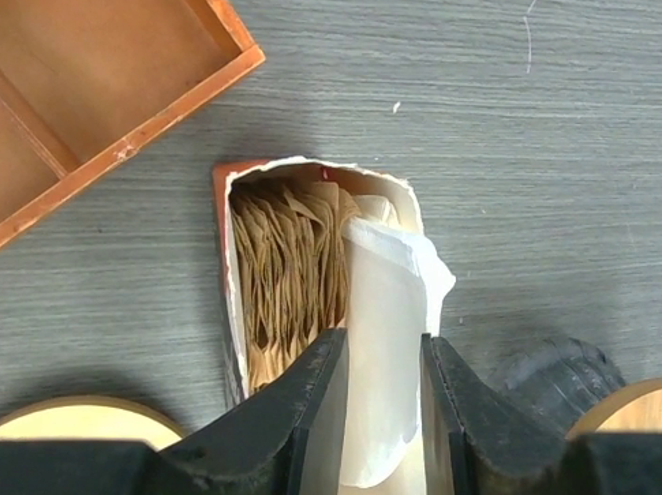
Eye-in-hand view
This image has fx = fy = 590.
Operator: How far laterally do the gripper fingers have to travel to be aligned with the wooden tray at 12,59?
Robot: Left by 15.2 centimetres.
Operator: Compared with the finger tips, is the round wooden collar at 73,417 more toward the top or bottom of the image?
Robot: Bottom.
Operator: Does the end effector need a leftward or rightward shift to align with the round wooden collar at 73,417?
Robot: Left.
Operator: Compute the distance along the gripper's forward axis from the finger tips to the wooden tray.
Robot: 14.1 centimetres.
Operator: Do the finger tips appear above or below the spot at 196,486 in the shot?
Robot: Above.
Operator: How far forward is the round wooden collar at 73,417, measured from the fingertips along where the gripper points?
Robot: 3.4 centimetres.
